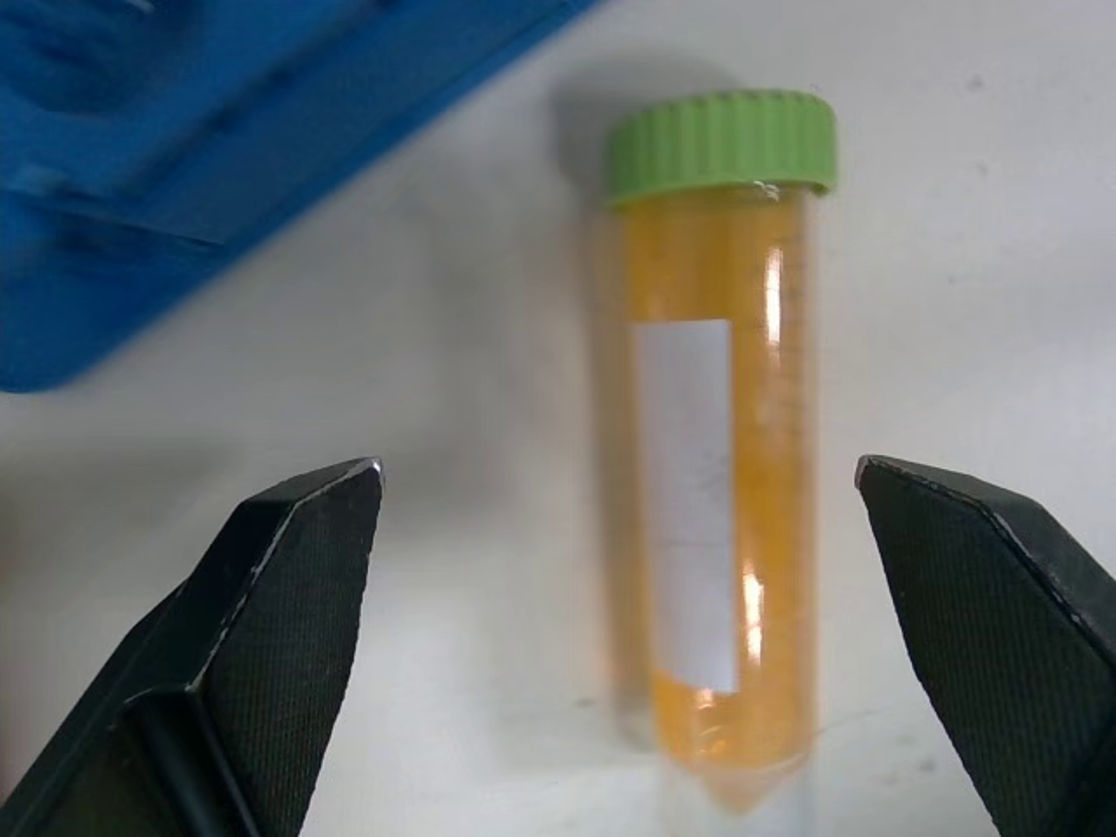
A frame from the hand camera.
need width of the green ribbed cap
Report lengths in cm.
It measures about 1.3 centimetres.
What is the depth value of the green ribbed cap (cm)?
I'd estimate 10.3 centimetres.
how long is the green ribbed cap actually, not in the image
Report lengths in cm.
3.7 centimetres or so.
